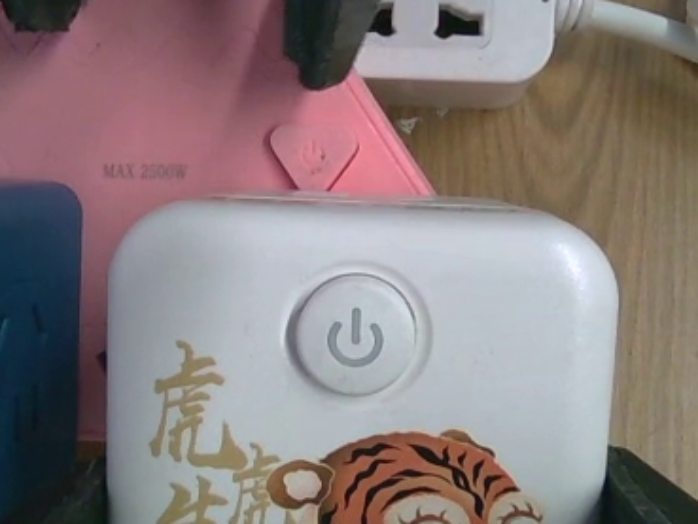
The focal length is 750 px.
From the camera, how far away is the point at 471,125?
7.46 inches

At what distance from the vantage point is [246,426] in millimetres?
79

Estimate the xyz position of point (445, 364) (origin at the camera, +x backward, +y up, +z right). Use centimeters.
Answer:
(-7.8, -1.1, 1.0)

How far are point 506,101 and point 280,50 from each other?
0.068 m

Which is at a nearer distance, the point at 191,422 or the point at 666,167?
the point at 191,422

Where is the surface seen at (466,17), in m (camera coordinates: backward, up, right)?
(-0.161, 0.054, 0.026)

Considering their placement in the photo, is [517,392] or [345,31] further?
[345,31]

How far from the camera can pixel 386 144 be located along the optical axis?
0.134 m

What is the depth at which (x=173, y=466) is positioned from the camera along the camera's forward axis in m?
0.080

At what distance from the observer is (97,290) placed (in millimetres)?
137

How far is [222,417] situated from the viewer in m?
0.079

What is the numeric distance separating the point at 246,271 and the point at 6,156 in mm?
82

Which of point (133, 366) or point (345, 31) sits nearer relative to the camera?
point (133, 366)

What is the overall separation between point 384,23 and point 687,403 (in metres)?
0.109

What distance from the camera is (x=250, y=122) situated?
134mm

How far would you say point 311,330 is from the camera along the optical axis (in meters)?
0.078

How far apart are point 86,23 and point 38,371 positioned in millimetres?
64

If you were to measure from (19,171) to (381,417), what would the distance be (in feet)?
0.307

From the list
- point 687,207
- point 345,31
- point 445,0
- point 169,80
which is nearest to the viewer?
point 345,31

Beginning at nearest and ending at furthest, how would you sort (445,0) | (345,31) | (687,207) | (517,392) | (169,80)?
(517,392), (345,31), (169,80), (445,0), (687,207)

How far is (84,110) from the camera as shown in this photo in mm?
136

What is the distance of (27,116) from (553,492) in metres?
0.112

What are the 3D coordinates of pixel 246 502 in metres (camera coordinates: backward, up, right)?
(-0.080, -0.025, -0.011)
